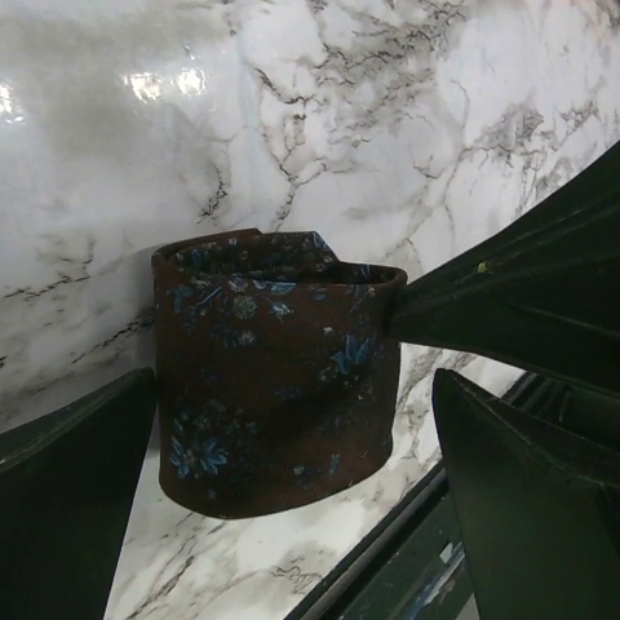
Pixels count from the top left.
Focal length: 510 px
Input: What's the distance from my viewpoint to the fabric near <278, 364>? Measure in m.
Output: 0.14
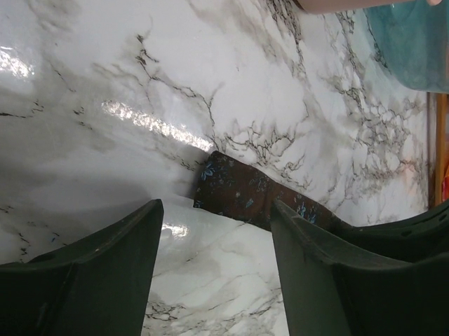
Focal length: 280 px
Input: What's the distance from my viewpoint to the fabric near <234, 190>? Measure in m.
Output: 0.19
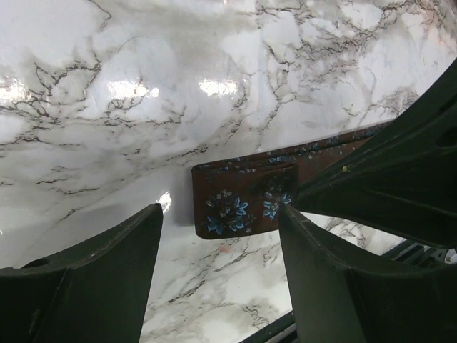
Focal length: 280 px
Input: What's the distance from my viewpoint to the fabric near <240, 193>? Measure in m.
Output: 0.17
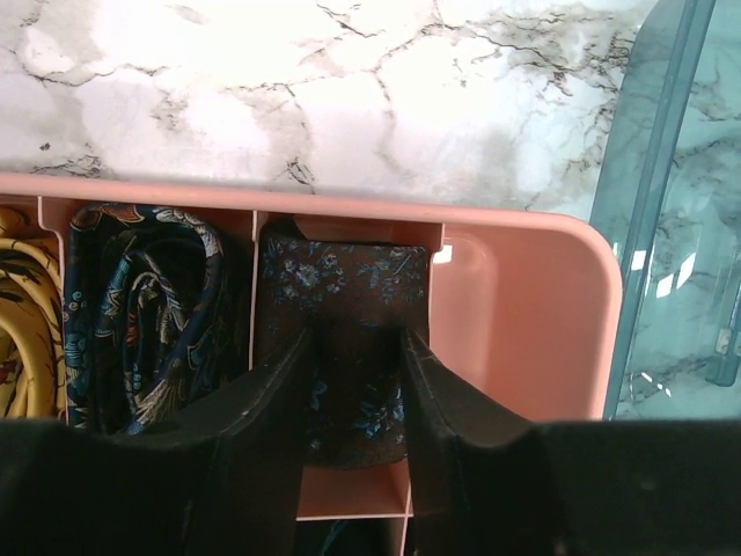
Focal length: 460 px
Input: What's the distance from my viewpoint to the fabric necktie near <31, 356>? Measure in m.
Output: 0.14
